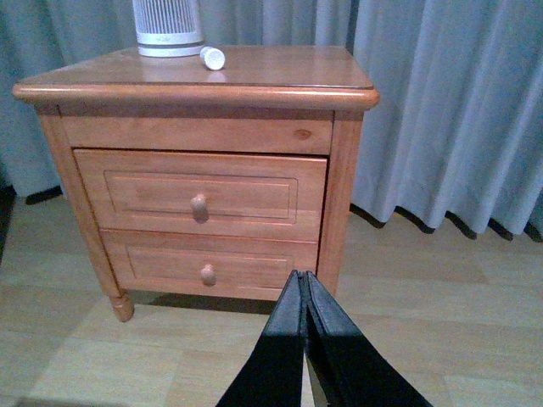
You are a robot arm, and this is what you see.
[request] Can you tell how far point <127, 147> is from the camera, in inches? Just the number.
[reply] 18.9
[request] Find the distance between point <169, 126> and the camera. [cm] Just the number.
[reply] 45.9
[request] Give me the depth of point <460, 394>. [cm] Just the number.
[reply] 59.4
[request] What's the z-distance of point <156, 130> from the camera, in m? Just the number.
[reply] 0.462
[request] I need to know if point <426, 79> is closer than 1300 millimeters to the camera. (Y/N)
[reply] Y
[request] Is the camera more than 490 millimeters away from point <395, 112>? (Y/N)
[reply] Y
